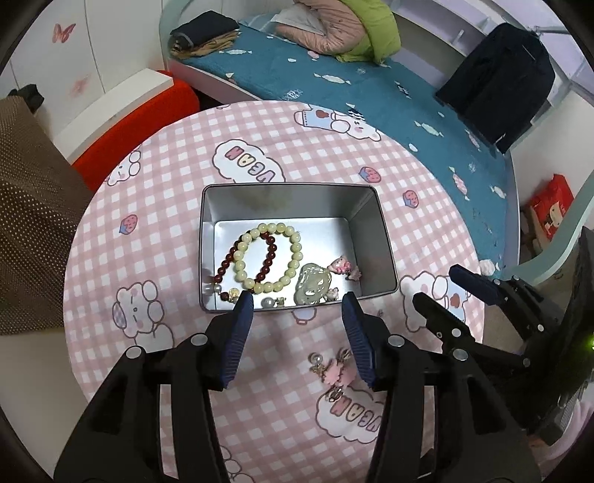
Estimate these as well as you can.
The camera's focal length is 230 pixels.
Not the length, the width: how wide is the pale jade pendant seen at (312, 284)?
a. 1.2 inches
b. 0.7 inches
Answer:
a. 1.2 inches
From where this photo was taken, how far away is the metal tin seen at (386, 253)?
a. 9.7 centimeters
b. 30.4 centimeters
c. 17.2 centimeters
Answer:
c. 17.2 centimeters
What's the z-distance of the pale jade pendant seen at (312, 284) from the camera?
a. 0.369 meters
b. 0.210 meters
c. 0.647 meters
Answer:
b. 0.210 meters
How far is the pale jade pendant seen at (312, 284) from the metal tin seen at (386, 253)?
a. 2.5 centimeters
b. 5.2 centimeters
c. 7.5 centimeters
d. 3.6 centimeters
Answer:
c. 7.5 centimeters
